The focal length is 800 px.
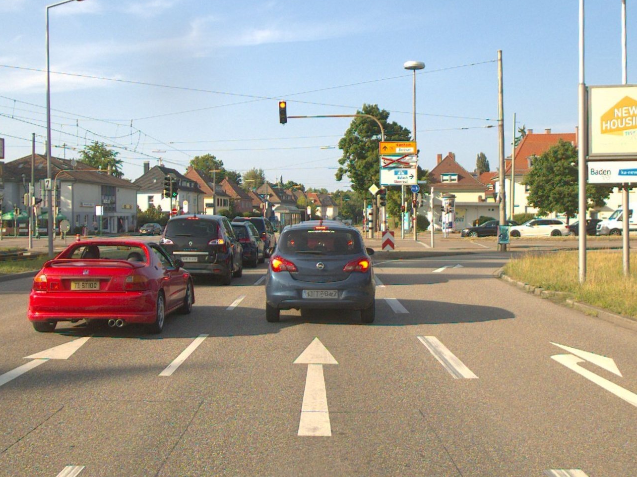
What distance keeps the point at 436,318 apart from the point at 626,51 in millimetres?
11253

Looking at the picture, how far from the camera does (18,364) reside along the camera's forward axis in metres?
8.39

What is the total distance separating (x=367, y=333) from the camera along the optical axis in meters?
11.2

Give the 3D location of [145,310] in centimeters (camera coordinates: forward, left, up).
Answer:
(1037, 225, -89)

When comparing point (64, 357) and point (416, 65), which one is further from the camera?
point (416, 65)

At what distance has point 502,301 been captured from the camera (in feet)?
52.5

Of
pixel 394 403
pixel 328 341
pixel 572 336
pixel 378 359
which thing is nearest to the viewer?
pixel 394 403

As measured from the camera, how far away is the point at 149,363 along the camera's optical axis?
8447 mm

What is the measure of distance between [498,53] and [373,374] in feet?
117

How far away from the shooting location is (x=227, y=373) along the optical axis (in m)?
8.15

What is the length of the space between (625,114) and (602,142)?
0.80m

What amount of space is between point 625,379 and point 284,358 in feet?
11.9

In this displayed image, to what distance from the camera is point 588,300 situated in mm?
15035

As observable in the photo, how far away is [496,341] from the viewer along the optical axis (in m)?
10.5

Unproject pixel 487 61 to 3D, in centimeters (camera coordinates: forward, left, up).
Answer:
(4129, -874, 872)

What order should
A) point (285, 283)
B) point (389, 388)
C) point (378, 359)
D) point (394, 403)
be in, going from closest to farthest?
1. point (394, 403)
2. point (389, 388)
3. point (378, 359)
4. point (285, 283)

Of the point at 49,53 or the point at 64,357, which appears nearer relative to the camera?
the point at 64,357

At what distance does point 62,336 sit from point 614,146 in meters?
12.9

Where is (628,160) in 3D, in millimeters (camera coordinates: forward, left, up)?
(19203, -7438, 1778)

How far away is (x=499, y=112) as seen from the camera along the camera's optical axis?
41216mm

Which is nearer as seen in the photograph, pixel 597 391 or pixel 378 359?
pixel 597 391

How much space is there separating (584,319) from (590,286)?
3332 millimetres

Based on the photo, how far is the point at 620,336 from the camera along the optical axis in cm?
1126
